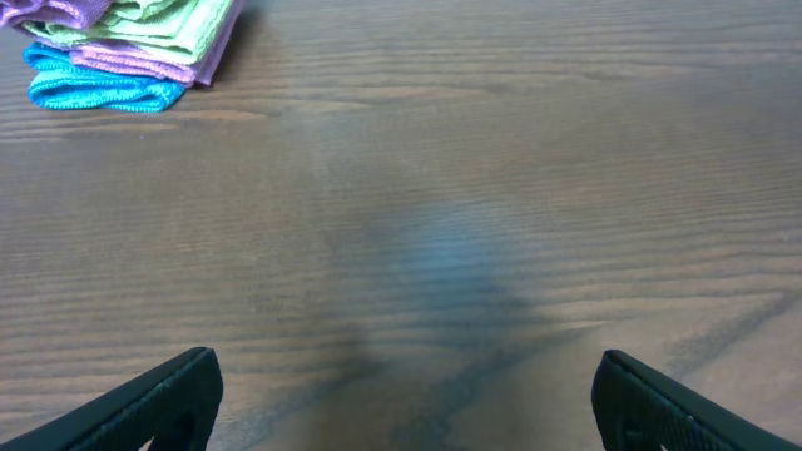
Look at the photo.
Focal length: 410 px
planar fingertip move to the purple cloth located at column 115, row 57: Left 7.2 inches / up 2.2 inches
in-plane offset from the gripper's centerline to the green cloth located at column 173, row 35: Left 5.7 inches / up 2.7 inches
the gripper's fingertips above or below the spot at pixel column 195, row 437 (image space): Above
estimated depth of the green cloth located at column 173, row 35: 10.1 inches
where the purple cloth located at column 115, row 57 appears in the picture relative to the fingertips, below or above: Above
